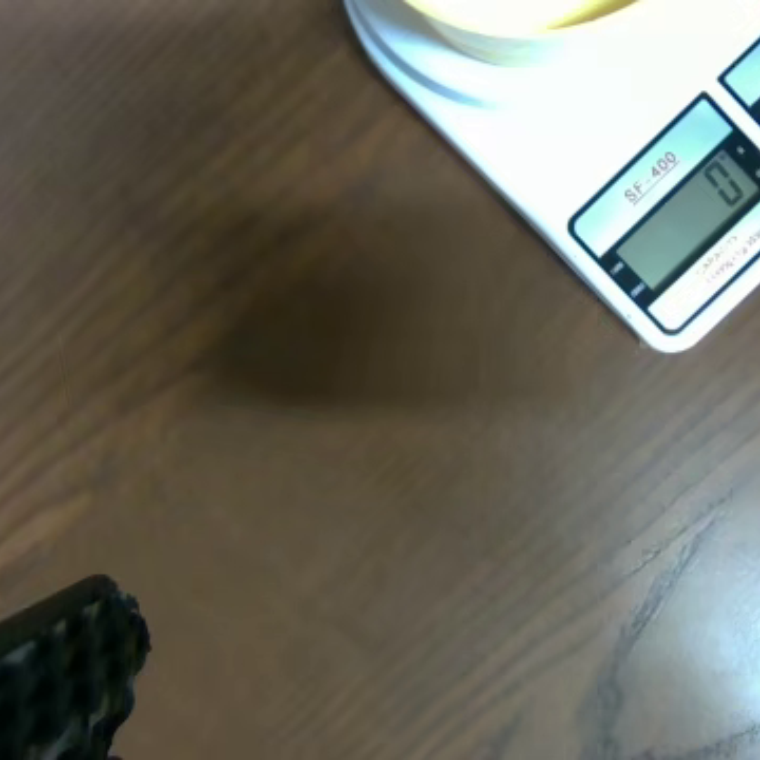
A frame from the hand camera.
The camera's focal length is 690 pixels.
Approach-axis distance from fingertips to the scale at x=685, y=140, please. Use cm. 17.9 centimeters.
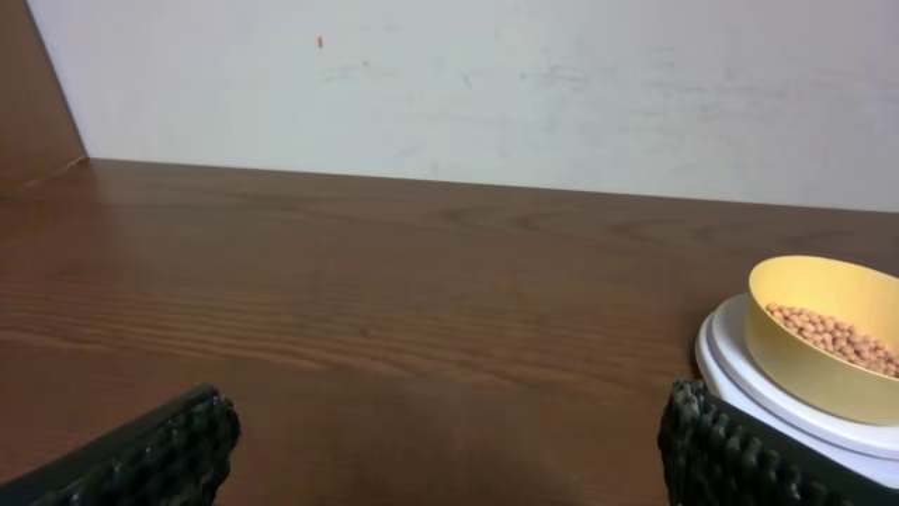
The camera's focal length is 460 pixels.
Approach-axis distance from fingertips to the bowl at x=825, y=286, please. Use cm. 20.3 centimeters.
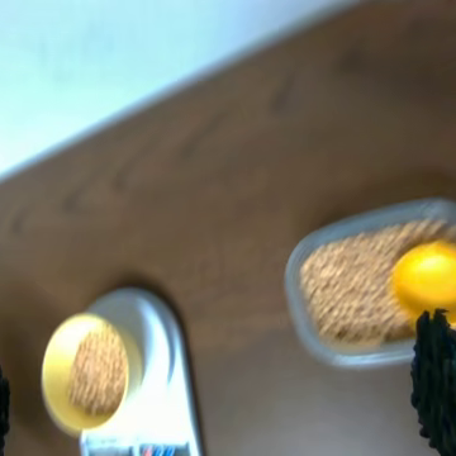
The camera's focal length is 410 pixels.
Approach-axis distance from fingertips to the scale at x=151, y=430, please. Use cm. 24.9 centimeters.
